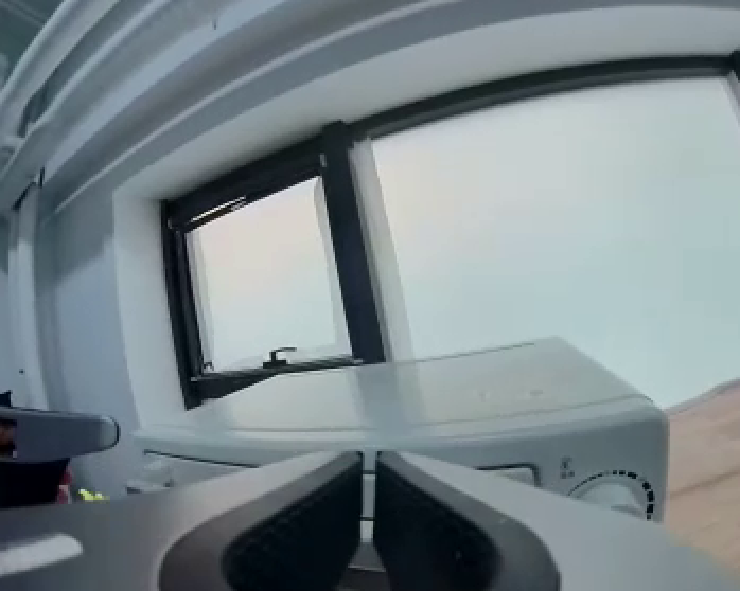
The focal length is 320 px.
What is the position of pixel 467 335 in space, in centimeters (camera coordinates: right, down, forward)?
(31.7, 13.1, 100.6)

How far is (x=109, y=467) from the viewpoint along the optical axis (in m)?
1.096

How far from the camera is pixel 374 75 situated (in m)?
0.840

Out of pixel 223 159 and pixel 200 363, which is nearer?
pixel 223 159

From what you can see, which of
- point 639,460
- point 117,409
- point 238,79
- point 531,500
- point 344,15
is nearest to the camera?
point 531,500

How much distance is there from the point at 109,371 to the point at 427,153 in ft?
4.945

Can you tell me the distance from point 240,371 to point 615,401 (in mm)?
1344

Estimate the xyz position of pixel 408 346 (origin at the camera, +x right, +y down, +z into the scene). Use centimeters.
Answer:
(12.9, 17.2, 106.3)

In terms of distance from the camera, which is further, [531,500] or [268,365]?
[268,365]

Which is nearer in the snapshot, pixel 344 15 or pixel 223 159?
pixel 344 15

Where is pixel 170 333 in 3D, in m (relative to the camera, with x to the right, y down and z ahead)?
(-0.871, 0.168, 1.256)

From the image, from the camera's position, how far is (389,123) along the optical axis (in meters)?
1.049

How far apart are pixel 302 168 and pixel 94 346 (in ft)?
3.829

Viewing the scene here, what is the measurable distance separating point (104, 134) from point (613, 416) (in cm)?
169.4

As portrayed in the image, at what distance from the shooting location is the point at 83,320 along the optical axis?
45.00 inches

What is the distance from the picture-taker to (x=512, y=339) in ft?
3.139

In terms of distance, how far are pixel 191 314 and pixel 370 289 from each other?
85.7cm

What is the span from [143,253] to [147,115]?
57.1 cm

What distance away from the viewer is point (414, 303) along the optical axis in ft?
3.490

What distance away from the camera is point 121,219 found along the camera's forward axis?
1.110m

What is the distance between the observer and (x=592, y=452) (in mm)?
129

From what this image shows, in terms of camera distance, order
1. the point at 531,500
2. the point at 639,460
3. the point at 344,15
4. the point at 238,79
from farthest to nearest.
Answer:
1. the point at 238,79
2. the point at 344,15
3. the point at 639,460
4. the point at 531,500

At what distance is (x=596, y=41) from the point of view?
0.704 metres
